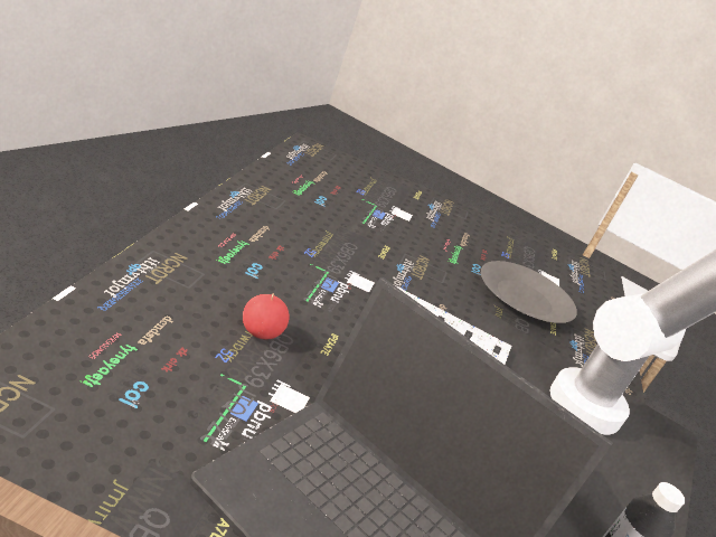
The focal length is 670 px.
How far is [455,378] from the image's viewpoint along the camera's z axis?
737 mm

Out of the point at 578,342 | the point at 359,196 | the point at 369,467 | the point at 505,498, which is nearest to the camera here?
the point at 505,498

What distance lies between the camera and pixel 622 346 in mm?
938

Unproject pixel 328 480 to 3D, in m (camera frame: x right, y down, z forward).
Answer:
(-0.033, 0.234, 0.738)

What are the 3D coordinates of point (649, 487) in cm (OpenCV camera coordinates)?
(40.8, 30.6, 93.5)

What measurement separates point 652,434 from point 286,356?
59.3cm

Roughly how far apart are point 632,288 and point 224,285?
6.081 ft

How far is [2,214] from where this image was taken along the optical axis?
2.328 m

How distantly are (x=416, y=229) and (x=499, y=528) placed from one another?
774mm

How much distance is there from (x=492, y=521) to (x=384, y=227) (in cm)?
73.7

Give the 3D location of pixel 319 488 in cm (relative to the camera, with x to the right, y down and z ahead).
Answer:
(-4.2, 23.8, 72.5)

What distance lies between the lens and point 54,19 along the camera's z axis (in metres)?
2.563

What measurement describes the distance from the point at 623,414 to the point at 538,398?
389mm

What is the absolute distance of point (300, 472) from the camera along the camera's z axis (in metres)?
0.734

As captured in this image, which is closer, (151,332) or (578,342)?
(151,332)

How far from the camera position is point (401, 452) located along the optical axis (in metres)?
0.778

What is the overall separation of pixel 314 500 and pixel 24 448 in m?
0.297

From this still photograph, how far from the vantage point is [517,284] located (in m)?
1.333

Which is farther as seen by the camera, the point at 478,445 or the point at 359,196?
the point at 359,196

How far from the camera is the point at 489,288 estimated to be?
1241mm

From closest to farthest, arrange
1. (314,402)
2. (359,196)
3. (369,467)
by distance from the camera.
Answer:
(369,467) → (314,402) → (359,196)

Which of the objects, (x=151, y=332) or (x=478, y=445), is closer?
(x=478, y=445)

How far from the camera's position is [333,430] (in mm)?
805
